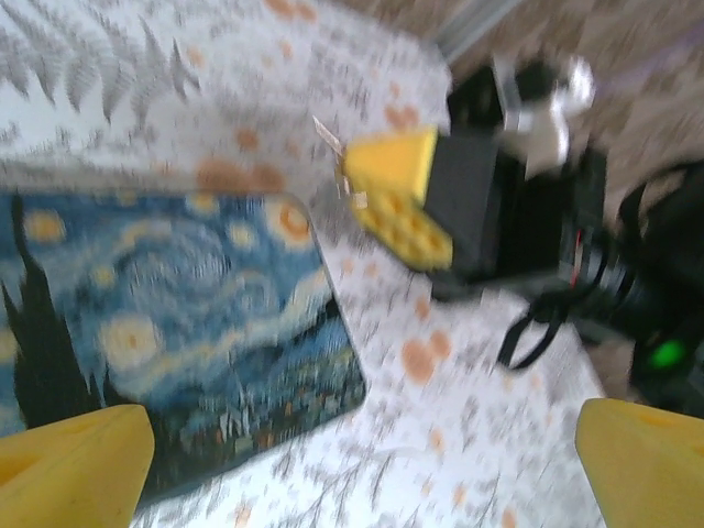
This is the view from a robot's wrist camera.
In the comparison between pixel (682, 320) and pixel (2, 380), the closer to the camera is pixel (2, 380).
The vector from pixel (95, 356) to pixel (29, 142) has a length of 16.3 cm.
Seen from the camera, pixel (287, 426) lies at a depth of 19.6 cm.
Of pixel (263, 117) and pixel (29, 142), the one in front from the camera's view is pixel (29, 142).
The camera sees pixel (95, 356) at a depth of 15.8 cm.
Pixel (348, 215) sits 40.0 cm from the camera.
